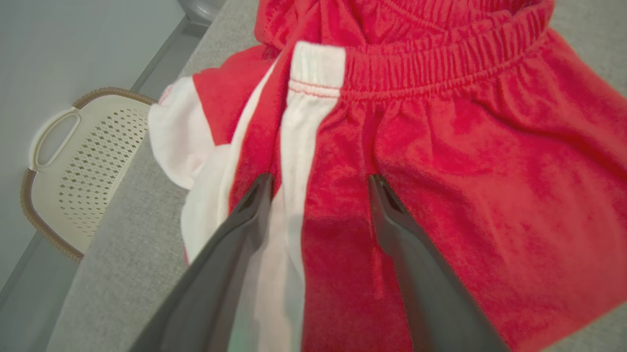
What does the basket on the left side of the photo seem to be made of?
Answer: It seems to be made of plastic.
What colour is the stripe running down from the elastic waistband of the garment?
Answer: White
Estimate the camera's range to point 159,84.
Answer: Around 0.535 metres
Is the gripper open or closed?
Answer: The gripper is open, with a gap between its two fingers.
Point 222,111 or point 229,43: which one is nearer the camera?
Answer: Point 222,111
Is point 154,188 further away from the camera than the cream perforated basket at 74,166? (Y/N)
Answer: N
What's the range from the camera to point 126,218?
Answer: Around 0.130 metres
